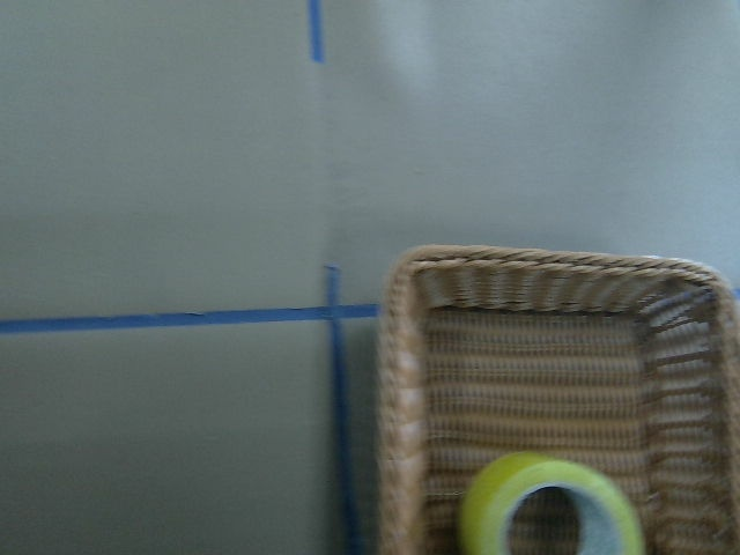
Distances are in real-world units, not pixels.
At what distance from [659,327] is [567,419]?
0.10m

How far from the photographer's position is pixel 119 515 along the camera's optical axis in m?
0.38

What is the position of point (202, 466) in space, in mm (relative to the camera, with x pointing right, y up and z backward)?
(-120, -133, -384)

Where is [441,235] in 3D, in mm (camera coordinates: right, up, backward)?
(57, 36, -431)

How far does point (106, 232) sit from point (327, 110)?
197 millimetres

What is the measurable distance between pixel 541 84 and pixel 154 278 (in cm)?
35.7

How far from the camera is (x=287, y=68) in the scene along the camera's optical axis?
0.44 m

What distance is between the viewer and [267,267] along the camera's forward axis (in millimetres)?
413

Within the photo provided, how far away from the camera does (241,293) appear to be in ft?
1.34

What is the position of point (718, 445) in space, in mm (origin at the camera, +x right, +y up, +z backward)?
(237, -113, -365)

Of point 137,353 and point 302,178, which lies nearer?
point 137,353

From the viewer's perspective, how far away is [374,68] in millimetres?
451

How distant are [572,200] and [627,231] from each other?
0.05 meters

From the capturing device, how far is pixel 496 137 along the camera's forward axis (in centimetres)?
45.1

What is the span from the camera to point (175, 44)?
1.430 feet

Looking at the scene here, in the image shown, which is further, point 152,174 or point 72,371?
point 152,174

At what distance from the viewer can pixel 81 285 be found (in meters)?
0.40

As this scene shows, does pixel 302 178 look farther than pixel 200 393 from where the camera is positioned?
Yes

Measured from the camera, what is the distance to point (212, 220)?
415mm

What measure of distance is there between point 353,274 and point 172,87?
0.684 ft

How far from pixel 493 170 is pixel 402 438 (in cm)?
23.2
